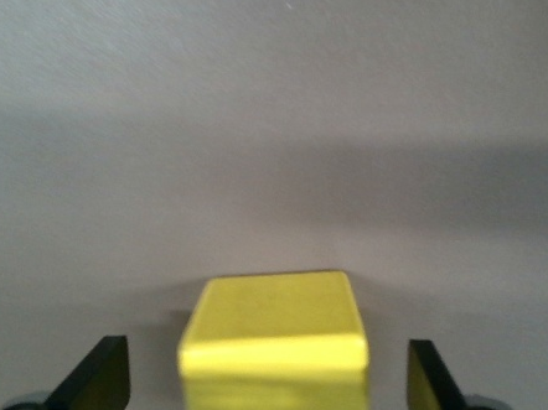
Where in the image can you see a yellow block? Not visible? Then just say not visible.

(273, 349)

